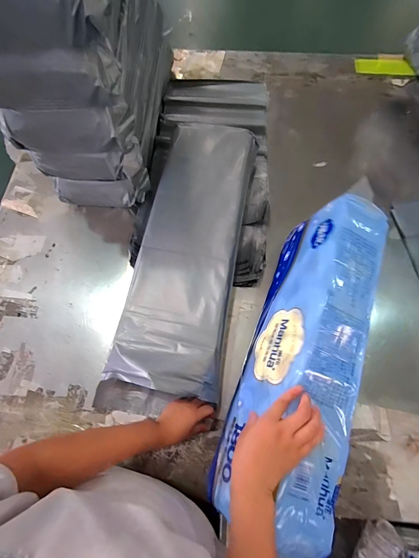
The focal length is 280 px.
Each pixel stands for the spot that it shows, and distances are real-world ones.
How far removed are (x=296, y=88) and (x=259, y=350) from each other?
2.934 feet

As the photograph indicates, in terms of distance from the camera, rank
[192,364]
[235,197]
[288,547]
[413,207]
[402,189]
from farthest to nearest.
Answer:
[402,189] > [413,207] > [235,197] > [192,364] > [288,547]

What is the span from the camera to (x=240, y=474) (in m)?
0.357

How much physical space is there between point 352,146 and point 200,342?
1.104 m

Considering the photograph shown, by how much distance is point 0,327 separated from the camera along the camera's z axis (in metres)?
0.694

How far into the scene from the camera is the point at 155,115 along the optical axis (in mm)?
852

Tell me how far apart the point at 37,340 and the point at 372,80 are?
4.510 ft

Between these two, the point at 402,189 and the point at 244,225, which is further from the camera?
the point at 402,189

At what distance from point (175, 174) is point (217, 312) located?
354mm

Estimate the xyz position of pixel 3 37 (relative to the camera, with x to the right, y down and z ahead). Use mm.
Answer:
(-310, -364, 421)

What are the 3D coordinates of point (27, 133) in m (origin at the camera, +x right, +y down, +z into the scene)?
(-0.366, -0.293, 0.561)

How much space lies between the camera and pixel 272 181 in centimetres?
96.0

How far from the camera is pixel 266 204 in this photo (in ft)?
2.564

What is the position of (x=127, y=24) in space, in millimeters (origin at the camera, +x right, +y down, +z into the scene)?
(-184, -569, 624)

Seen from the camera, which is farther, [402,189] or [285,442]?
[402,189]

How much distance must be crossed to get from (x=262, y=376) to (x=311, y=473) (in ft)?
0.526

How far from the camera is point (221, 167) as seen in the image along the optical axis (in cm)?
69.7

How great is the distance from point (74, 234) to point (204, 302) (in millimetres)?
461

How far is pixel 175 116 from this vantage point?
3.017 ft

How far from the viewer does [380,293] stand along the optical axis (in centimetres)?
77.3

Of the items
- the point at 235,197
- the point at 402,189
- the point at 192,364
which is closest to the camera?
the point at 192,364

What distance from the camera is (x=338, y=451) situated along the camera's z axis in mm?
415
